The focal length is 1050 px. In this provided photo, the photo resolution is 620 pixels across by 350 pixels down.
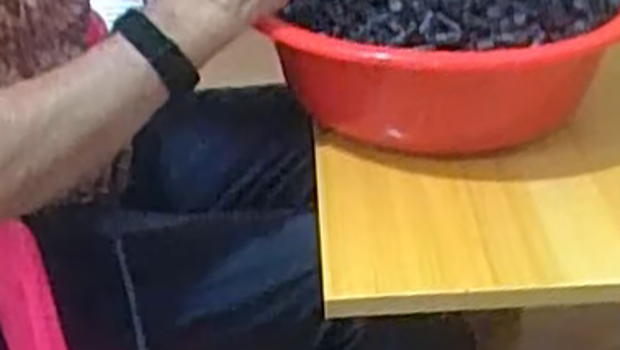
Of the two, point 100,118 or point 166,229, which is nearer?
point 100,118

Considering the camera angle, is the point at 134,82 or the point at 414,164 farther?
the point at 414,164

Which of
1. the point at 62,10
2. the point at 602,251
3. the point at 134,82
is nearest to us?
the point at 134,82

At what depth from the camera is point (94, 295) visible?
0.903 meters

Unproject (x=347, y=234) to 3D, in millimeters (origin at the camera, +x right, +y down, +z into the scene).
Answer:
(29, 46, 809)

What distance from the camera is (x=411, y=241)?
2.585ft

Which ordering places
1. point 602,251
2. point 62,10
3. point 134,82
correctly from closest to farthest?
point 134,82
point 602,251
point 62,10

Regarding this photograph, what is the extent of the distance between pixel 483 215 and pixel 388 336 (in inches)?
5.58

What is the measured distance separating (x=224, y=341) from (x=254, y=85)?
1.054 ft

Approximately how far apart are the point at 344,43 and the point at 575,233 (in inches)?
9.13

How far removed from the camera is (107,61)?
71.2cm

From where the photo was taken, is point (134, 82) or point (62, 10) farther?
point (62, 10)

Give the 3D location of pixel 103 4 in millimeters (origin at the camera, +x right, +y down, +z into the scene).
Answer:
(-217, -182, 1152)

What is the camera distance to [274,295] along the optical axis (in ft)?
2.748

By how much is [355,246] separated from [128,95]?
207mm

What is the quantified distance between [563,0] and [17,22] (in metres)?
0.411

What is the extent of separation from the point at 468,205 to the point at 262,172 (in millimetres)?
341

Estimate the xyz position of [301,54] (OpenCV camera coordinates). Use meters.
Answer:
(-0.005, -0.087, 0.761)

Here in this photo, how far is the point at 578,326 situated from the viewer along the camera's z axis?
1156mm

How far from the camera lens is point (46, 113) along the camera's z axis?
0.716 m

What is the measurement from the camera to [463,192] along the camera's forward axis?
2.587ft

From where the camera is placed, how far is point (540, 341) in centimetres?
118.1

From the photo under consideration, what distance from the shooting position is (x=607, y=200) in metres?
0.782
